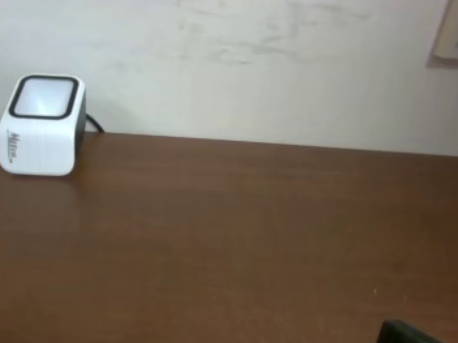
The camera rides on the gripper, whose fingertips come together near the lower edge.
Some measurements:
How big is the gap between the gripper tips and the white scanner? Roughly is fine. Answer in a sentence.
I'd put it at 442 mm.
